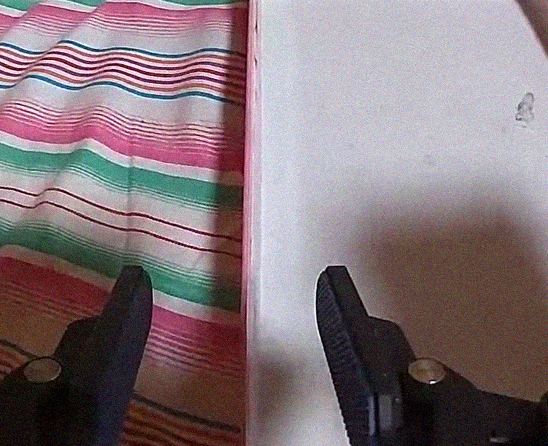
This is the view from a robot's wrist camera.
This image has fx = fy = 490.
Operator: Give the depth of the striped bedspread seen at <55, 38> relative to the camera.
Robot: roughly 26.8 cm
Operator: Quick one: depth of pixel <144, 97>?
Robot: roughly 24.4 cm
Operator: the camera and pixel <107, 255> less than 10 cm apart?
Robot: no
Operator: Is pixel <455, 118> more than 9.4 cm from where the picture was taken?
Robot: yes
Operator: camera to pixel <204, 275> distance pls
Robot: roughly 19.9 cm
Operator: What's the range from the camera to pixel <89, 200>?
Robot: roughly 21.3 cm
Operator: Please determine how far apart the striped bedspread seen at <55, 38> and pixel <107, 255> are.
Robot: roughly 15.9 cm
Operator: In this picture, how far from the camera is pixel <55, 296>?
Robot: roughly 19.3 cm
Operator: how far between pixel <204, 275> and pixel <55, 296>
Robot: roughly 6.5 cm
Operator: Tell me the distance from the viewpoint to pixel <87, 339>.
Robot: roughly 8.8 cm
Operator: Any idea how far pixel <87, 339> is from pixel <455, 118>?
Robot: roughly 20.0 cm
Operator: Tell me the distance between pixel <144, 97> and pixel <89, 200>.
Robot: roughly 6.7 cm
